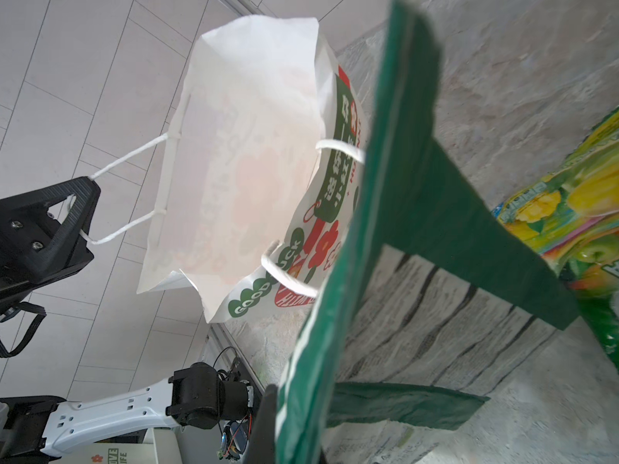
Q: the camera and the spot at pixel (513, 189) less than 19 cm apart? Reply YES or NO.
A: NO.
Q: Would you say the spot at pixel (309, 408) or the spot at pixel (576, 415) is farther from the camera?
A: spot at pixel (576, 415)
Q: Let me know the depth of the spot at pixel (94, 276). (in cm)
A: 57.7
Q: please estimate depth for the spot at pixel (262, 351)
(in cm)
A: 52.3
